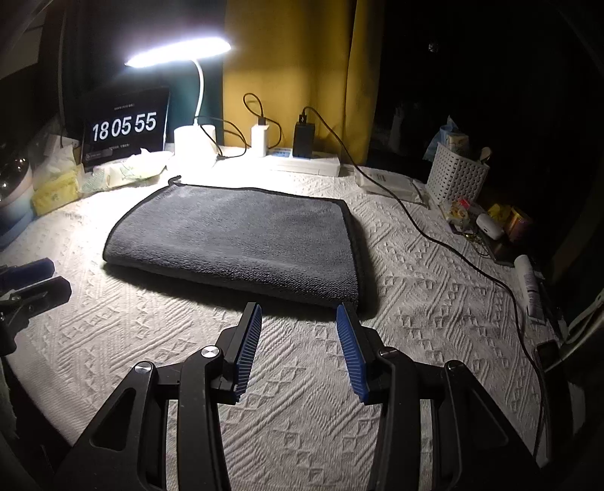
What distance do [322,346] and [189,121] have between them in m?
0.522

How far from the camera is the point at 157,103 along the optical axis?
38.6cm

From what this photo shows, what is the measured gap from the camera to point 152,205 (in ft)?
0.911

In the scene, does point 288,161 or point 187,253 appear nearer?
point 187,253

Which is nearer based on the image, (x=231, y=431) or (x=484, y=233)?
(x=231, y=431)

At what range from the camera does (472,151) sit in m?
0.345

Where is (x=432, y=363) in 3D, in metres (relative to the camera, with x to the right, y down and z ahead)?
(0.121, 0.105, 0.167)

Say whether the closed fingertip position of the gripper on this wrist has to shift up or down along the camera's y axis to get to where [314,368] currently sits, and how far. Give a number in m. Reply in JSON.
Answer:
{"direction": "down", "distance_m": 0.060}

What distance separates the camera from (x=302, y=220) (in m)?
0.294

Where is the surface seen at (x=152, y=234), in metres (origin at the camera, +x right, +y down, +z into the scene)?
(-0.172, -0.014, 0.234)

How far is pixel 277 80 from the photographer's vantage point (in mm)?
373

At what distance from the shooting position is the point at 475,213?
348mm

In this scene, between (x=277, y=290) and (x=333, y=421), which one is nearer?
(x=333, y=421)

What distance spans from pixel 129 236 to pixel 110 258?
36 millimetres

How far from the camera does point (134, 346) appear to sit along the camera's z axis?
0.152 m

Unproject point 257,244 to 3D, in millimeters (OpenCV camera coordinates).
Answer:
(-46, -3, 250)

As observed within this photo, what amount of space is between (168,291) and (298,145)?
0.342m

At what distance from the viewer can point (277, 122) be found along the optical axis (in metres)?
0.441

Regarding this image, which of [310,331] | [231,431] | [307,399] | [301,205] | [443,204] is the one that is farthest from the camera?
[443,204]

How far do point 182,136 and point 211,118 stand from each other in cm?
9.2

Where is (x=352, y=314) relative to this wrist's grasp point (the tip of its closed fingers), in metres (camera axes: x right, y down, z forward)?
(0.024, -0.005, -0.026)

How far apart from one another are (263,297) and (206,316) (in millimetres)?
57

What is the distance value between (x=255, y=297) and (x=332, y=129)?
38.3 cm

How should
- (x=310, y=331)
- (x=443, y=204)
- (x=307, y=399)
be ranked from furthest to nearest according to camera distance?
1. (x=443, y=204)
2. (x=310, y=331)
3. (x=307, y=399)

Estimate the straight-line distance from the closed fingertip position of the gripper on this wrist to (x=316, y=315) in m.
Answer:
0.080

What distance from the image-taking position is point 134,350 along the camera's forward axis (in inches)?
5.88

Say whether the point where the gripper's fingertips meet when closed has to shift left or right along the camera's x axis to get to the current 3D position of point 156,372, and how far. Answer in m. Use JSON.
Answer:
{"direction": "left", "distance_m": 0.053}
